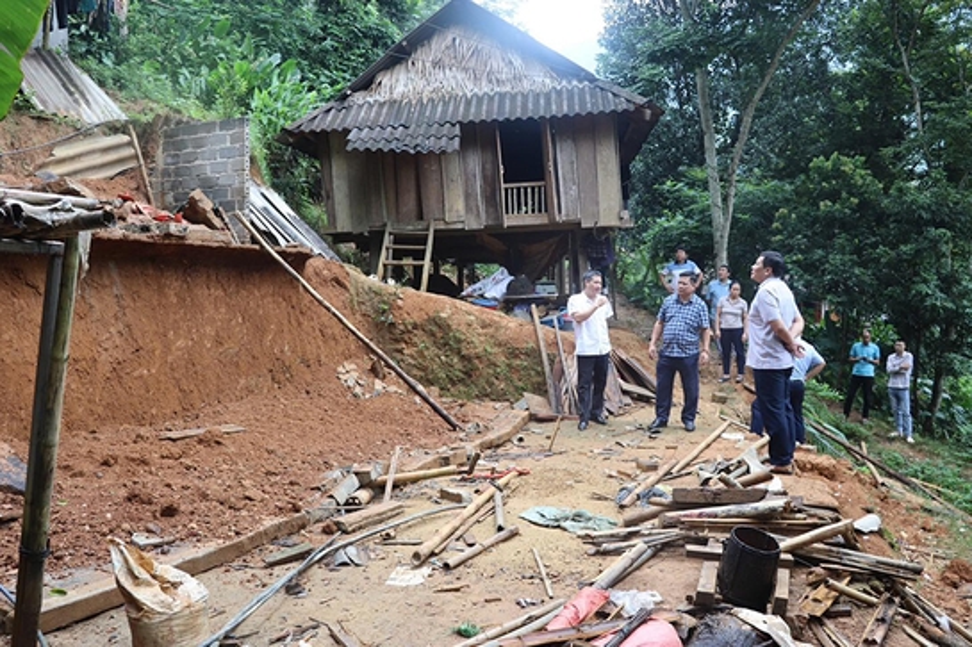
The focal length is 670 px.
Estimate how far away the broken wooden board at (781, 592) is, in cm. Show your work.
Edge pixels: (786, 568), (777, 615)
Actual size: about 22.7 cm
Size in the image = sqrt((786 - 777)^2 + (615 - 568)^2) = 48 px
Distance = focal length * actual size / size in the image = 670 * 22.7 / 48 = 316.9 cm
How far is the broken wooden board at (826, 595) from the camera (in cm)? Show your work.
Edge pixels: (807, 617), (848, 576)
Actual size: about 28.9 cm
Size in the image = sqrt((848 - 807)^2 + (617 - 576)^2) = 58 px
Distance = focal length * actual size / size in the image = 670 * 28.9 / 58 = 333.8 cm
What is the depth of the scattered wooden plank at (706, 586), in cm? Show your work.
Edge pixels: (712, 561), (703, 607)
Actual size: about 23.0 cm
Size in the image = sqrt((712 - 703)^2 + (607 - 561)^2) = 47 px
Distance = focal length * actual size / size in the image = 670 * 23.0 / 47 = 327.9 cm
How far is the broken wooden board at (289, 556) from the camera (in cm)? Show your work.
Edge pixels: (263, 561), (315, 548)
Actual size: about 33.0 cm
Size in the image = sqrt((315 - 263)^2 + (561 - 548)^2) = 54 px
Distance = focal length * actual size / size in the image = 670 * 33.0 / 54 = 409.4 cm
